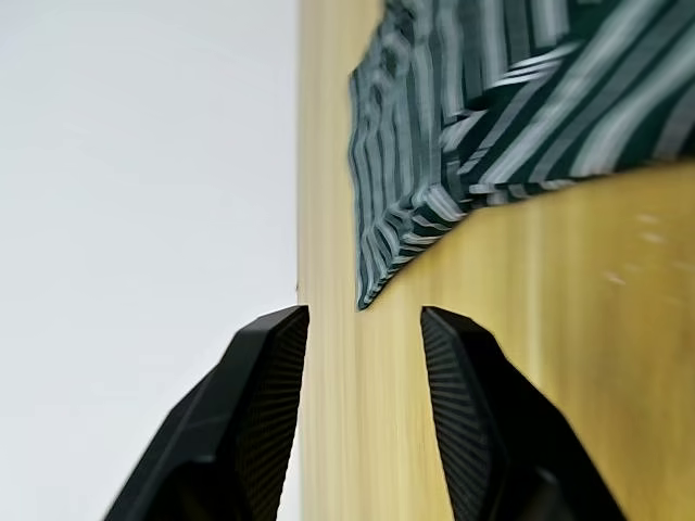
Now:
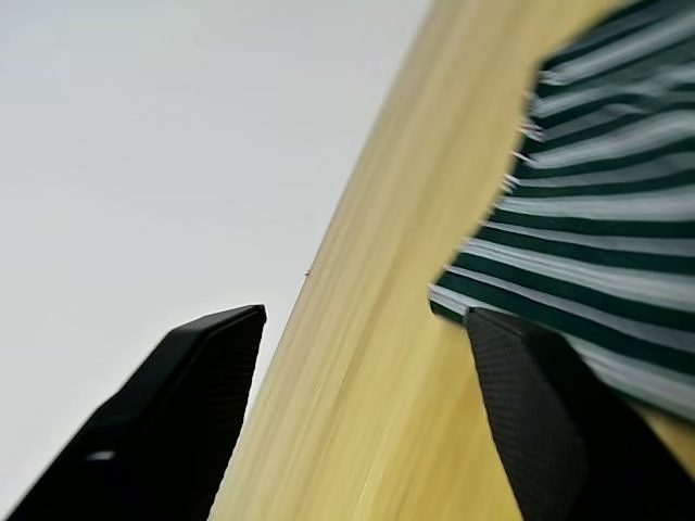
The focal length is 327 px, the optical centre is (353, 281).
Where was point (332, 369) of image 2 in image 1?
[346, 351]
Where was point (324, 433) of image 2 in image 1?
[358, 404]
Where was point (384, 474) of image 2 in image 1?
[407, 407]
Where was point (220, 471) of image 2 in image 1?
on the gripper
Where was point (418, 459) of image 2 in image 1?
[424, 382]
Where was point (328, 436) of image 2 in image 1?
[361, 405]
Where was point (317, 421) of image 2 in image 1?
[350, 398]
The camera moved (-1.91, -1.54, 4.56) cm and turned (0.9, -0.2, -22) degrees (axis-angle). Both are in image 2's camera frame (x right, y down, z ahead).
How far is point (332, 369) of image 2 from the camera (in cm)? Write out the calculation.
In image 1: (346, 351)
Lens distortion: small
Without the rotation = (346, 351) rotated by (-0.9, 0.2, 22) degrees = (320, 349)
Disparity in y = 349 − 369 = -20 px
Pixels from centre = 349 − 281 = 68 px
Depth = (focal length × move down − pixels from centre × move ahead) ÷ disparity = (327 × (-1.54) − 68 × 4.56) ÷ (-20) = (-503.58 − 310.08) ÷ (-20) = -813.66 ÷ (-20) = 40.7 cm
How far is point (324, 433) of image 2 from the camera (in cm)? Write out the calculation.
In image 1: (358, 404)
Lens distortion: small
Without the rotation = (358, 404) rotated by (-0.9, 0.2, 22) degrees = (311, 403)
Disparity in y = 403 − 433 = -30 px
Pixels from centre = 403 − 281 = 122 px
Depth = (focal length × move down − pixels from centre × move ahead) ÷ disparity = (327 × (-1.54) − 122 × 4.56) ÷ (-30) = (-503.58 − 556.32) ÷ (-30) = -1059.9 ÷ (-30) = 35.3 cm
